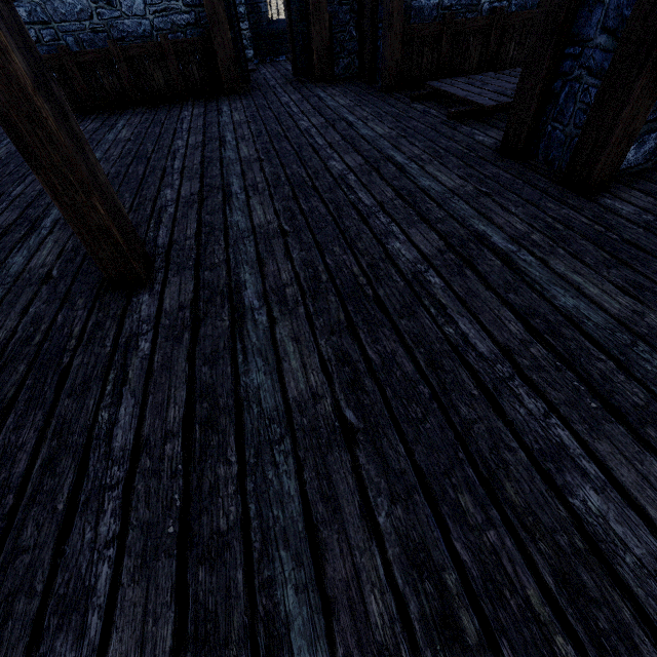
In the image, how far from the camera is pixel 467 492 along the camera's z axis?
137cm

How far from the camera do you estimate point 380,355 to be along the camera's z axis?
191cm

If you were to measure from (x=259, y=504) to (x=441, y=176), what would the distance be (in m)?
3.59

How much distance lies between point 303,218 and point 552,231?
6.99 feet

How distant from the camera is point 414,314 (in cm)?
212

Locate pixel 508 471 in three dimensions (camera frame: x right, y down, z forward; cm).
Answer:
(77, 62, 141)

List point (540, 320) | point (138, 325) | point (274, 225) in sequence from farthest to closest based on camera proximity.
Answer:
point (274, 225), point (138, 325), point (540, 320)

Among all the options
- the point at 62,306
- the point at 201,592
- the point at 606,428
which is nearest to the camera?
the point at 201,592

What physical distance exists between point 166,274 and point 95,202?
27.2 inches

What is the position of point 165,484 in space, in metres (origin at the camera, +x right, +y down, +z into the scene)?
(-0.73, 0.70, 1.48)

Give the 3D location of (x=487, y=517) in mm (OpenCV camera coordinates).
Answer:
(627, 748, 1298)

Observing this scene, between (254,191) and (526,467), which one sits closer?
(526,467)

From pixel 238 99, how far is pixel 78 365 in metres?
7.28

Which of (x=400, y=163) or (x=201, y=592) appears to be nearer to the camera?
(x=201, y=592)

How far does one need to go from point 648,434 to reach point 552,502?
23.7 inches

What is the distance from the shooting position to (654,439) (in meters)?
1.46

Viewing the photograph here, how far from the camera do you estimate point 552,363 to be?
178 cm

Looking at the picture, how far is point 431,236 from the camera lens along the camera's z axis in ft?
9.01

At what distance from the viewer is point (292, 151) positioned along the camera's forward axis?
4488 mm

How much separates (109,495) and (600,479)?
6.92 feet

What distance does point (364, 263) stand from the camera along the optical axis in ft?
8.37

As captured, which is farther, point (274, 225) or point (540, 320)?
point (274, 225)

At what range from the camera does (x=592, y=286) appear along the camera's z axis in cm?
218
